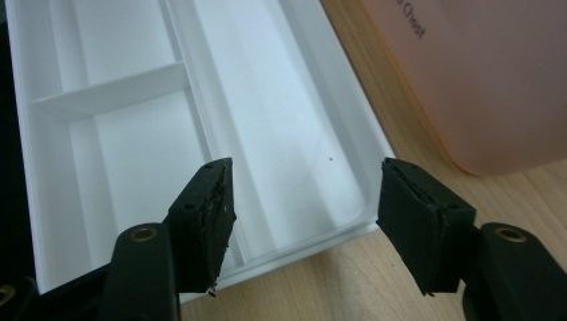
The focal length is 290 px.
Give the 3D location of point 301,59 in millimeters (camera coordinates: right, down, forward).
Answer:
(12, -63, 183)

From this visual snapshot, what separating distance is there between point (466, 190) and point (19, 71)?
10.05 inches

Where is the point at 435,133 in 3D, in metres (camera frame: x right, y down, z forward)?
(0.091, -0.016, 0.173)

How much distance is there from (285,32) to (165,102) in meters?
0.09

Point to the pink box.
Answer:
[494, 80]

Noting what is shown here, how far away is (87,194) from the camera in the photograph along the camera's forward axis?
0.16 meters

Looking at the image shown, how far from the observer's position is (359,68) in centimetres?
18.4

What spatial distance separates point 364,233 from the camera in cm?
15.2

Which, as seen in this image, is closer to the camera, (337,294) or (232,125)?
(337,294)

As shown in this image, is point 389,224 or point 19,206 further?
point 19,206

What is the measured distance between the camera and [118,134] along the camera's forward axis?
6.64 inches

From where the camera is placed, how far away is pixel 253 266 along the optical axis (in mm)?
144

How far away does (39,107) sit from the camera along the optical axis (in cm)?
15.8

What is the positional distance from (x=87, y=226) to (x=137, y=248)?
0.390 ft

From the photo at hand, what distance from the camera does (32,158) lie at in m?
0.14

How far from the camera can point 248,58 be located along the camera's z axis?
0.18m

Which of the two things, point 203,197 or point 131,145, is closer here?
point 203,197

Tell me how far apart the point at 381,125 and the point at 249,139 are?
0.08 m
